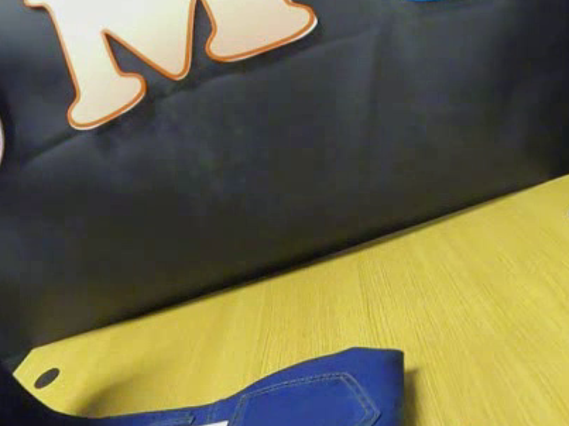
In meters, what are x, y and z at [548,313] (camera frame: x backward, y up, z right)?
(-0.368, -0.104, 0.248)

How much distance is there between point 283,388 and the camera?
366mm

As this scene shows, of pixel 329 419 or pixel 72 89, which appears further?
pixel 72 89

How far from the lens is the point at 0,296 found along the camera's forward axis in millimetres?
693

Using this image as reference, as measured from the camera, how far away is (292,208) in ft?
2.114

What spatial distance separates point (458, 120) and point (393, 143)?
0.103 metres

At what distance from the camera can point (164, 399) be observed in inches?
18.56

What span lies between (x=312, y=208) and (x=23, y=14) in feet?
1.827

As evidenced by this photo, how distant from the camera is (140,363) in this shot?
0.575 meters

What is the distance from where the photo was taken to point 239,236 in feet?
2.165

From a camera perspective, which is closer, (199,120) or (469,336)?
(469,336)

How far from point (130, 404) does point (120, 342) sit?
18.9 cm

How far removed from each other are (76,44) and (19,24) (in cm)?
11.6

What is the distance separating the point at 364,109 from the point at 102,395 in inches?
21.99

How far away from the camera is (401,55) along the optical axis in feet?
1.882

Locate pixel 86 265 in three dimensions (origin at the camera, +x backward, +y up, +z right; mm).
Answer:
(-677, -87, -318)

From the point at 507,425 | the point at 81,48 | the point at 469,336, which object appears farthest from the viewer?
the point at 81,48

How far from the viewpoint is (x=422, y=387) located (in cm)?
35.1

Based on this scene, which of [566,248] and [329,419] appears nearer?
[329,419]

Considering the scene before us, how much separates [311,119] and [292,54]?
10.4 cm

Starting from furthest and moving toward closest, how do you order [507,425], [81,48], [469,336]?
[81,48] > [469,336] > [507,425]

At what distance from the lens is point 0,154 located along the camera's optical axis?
0.603m

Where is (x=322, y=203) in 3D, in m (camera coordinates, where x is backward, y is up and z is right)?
(-0.644, 0.015, 0.053)
